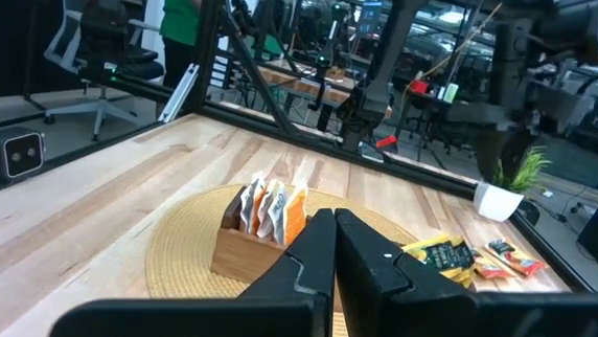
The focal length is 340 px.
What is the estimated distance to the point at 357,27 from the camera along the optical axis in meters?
2.994

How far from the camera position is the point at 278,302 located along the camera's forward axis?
0.035m

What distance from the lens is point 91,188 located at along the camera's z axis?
405 millimetres

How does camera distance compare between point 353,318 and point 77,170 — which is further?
point 77,170

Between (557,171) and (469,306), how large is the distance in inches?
203.79

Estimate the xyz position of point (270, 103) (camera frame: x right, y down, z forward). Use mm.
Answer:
(-63, -143, 751)

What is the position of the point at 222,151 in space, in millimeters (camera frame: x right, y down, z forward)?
(-139, -31, 621)

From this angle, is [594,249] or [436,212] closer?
[436,212]

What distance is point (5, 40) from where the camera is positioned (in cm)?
252.7

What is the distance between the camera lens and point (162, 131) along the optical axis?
626mm

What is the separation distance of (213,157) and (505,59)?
452 millimetres

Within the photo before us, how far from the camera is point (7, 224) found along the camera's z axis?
1.049 ft

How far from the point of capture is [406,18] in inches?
25.20

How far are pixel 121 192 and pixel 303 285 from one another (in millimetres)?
417

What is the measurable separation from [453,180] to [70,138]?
2605 mm

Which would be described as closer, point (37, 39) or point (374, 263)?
point (374, 263)

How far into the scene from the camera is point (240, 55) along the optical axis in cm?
72.8
